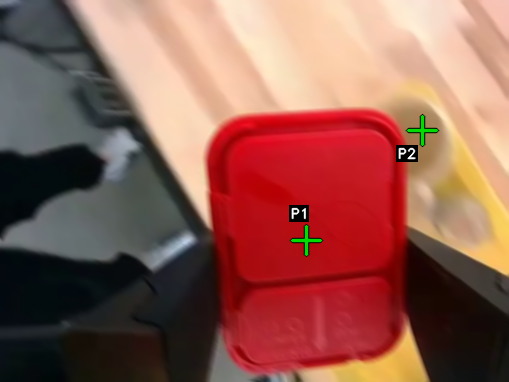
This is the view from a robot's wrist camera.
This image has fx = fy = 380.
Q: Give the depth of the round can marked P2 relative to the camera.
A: ~234 mm.
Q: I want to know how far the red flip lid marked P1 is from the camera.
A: ~89 mm.
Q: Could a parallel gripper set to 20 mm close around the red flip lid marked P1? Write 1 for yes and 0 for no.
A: 0
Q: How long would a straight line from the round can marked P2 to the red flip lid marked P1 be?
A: ~173 mm.
